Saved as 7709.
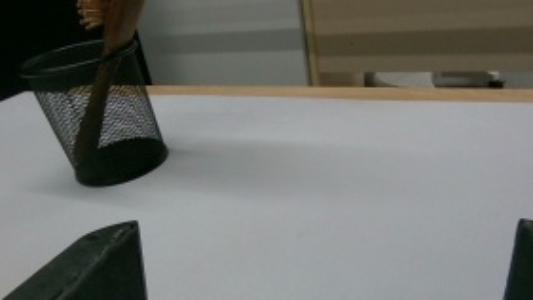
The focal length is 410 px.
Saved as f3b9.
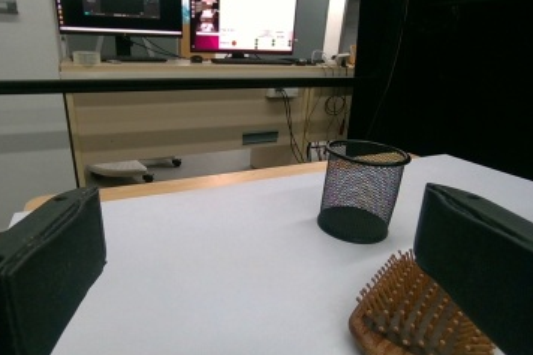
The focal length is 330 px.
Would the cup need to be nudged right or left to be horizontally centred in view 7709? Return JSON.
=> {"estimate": "right"}
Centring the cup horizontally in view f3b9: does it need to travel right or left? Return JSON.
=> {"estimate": "left"}
